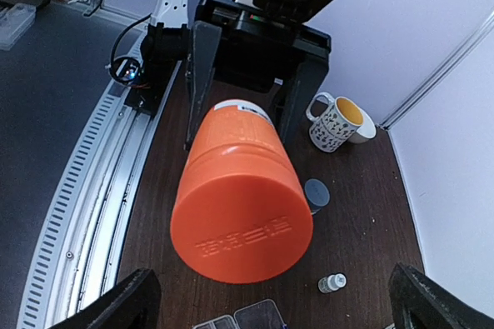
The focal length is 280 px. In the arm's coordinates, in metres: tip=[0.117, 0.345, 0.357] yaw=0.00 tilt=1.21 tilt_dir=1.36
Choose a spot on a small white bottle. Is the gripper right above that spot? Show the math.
Small white bottle: pixel (331, 283)
Where the gripper would land: (158, 322)
Offset right in the picture ≈ 0.276 m
Offset up in the picture ≈ 0.086 m
Picture right, in the arm's axes = (cos(yaw), sin(yaw)) = (cos(0.00), sin(0.00)) = (1.000, 0.000)
Picture up, in the arm's axes = (-sin(yaw), cos(yaw)) = (0.000, 1.000)
Move = offset right × picture right + offset up × picture up = 0.276 × (1.000, 0.000) + 0.086 × (0.000, 1.000) = (0.276, 0.086) m
New position = tip + move = (0.117, 0.345) + (0.276, 0.086) = (0.393, 0.431) m
Distance to move = √(0.276² + 0.086²) = 0.289 m
Lined up (within 0.02 m)? 0.289 ≥ 0.02, so no
